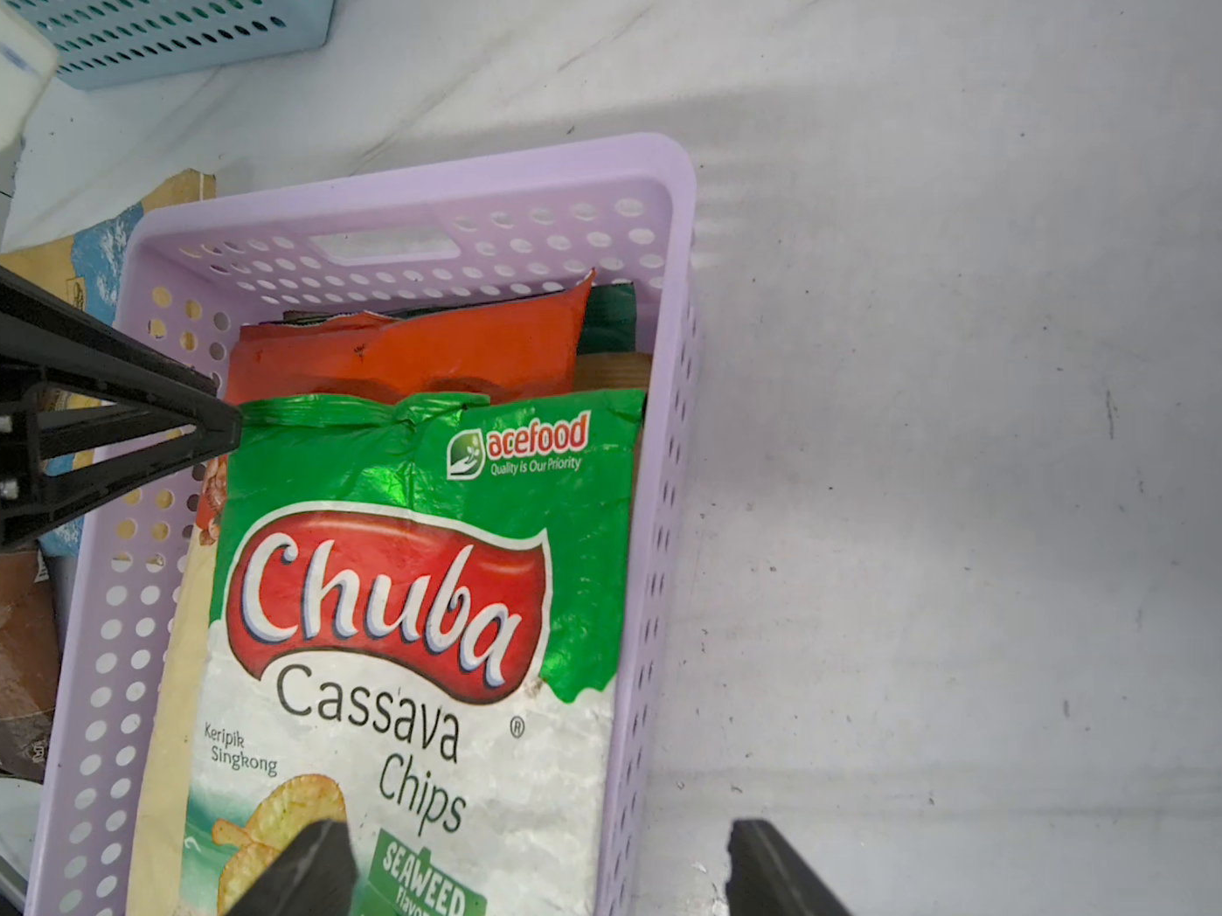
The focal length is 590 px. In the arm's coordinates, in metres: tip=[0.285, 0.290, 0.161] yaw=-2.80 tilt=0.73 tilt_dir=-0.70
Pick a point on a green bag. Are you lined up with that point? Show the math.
Green bag: pixel (411, 629)
Where the gripper would land, going straight down: (698, 713)
Offset right in the image ≈ -0.084 m
Offset up in the image ≈ 0.030 m
Image right, in the arm's axes = (cos(yaw), sin(yaw)) = (cos(-2.80), sin(-2.80)) = (-0.942, -0.335)
Image up, in the arm's axes = (-sin(yaw), cos(yaw)) = (0.335, -0.942)
Move = offset right × image right + offset up × image up = -0.084 × (-0.942, -0.335) + 0.030 × (0.335, -0.942) = (0.089, 0.000) m
Target = tip + move = (0.285, 0.290) + (0.089, 0.000) = (0.374, 0.290) m
Distance to move = √(0.089² + 0.000²) = 0.089 m
Lined up (within 0.02 m)? 0.089 ≥ 0.02, so no
